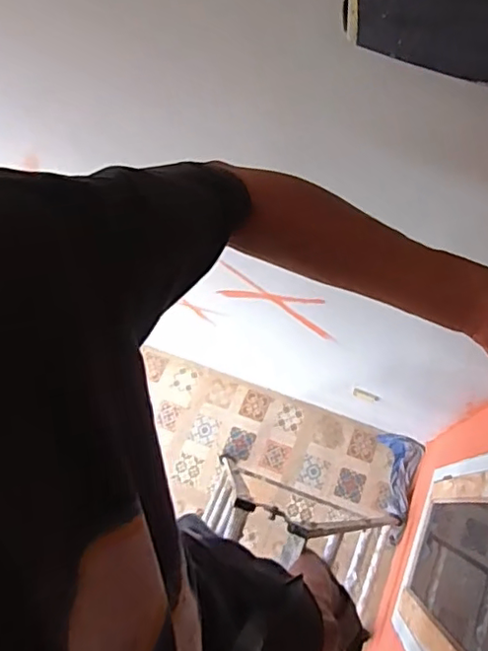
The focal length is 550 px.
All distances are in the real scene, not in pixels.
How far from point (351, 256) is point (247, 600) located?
1.655ft

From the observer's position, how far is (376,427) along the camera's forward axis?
7.433 ft

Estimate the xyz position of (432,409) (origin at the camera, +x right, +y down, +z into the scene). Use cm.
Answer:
(62.6, 26.4, 175.5)

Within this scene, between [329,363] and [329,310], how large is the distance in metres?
0.210

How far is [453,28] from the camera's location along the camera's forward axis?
0.348 meters

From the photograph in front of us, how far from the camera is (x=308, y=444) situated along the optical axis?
7.562ft

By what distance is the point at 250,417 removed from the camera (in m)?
2.424

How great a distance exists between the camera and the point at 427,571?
78.00 inches

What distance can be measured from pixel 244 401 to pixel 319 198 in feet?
6.683

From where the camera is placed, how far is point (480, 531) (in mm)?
2085

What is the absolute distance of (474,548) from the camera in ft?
6.775

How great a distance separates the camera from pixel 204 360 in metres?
2.324

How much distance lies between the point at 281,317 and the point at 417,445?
0.806 m

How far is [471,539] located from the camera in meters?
2.098

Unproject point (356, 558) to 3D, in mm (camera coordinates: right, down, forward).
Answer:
(344, 637, 1638)

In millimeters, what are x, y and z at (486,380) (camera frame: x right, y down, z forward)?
(747, 163, 1600)
